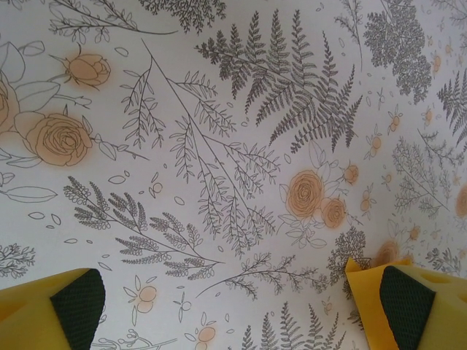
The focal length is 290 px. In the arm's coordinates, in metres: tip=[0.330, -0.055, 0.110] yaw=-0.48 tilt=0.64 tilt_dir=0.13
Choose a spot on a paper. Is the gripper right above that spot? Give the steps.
Paper: pixel (205, 151)
Where the gripper would land: (159, 218)
Offset right in the image ~ 0.032 m
Offset up in the image ~ 0.040 m
Image right, in the arm's axes = (cos(yaw), sin(yaw)) = (cos(-0.48), sin(-0.48)) = (0.887, -0.462)
Image up, in the arm's axes = (-sin(yaw), cos(yaw)) = (0.462, 0.887)
Move = offset right * image right + offset up * image up = 0.032 * (0.887, -0.462) + 0.040 * (0.462, 0.887) = (0.047, 0.021) m
New position = tip + move = (0.330, -0.055) + (0.047, 0.021) = (0.377, -0.034) m
Distance to move = sqrt(0.047**2 + 0.021**2) = 0.051 m
Lined up (within 0.02 m)? 0.051 >= 0.02, so no
